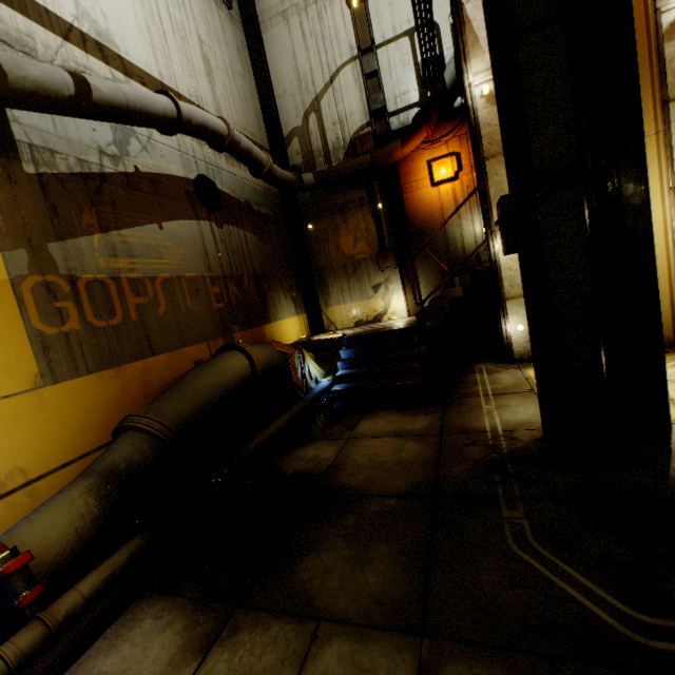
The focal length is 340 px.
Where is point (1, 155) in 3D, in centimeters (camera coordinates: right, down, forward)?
(-424, -230, 426)

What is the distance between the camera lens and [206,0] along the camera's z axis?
9000mm

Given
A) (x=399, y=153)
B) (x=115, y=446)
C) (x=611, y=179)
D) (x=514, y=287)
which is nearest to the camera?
(x=611, y=179)

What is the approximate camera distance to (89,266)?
16.6 ft

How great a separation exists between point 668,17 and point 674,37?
355mm

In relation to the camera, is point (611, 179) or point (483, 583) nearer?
point (483, 583)

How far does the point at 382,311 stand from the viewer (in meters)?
11.1

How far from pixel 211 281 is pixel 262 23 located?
9220 mm

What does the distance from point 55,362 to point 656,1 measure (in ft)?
36.6

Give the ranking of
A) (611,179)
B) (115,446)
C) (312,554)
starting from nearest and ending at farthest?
1. (312,554)
2. (611,179)
3. (115,446)

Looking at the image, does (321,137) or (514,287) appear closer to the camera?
(514,287)

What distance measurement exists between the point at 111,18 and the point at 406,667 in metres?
9.89

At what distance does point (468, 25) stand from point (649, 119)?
3866 millimetres

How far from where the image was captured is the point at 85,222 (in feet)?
16.8

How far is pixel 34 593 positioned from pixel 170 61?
9.39 metres

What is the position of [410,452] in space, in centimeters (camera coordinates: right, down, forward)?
(102, 160, 468)

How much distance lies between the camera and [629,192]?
3562 millimetres

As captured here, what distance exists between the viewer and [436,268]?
33.8ft

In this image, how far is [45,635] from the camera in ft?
8.64

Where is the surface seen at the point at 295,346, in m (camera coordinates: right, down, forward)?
(-1.06, 0.23, 8.57)

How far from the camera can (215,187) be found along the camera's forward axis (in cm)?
806

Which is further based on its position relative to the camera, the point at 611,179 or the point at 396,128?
the point at 396,128

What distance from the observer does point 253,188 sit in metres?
9.79
